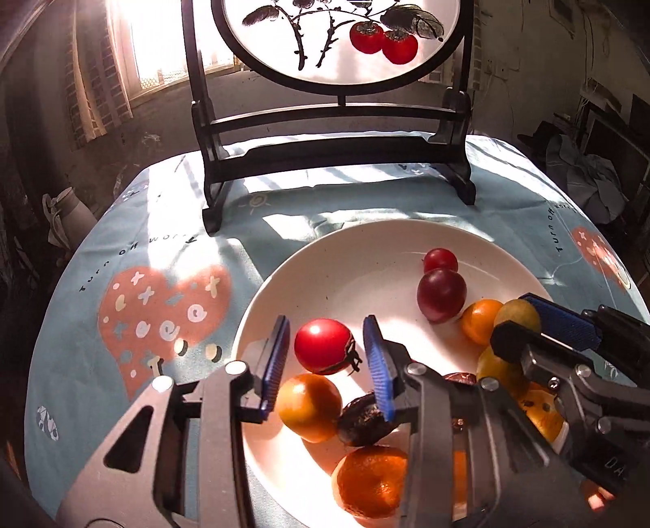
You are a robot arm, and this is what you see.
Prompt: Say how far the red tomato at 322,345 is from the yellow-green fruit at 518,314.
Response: That's roughly 9.3 cm.

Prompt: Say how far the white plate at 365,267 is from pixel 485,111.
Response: That's roughly 108.8 cm.

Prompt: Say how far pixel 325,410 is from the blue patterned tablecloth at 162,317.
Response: That's roughly 16.5 cm.

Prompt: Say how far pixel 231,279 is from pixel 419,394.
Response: That's roughly 19.0 cm.

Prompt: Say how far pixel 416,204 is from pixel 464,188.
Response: That's roughly 8.9 cm.

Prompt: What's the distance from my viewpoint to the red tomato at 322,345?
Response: It's 10.2 cm away.

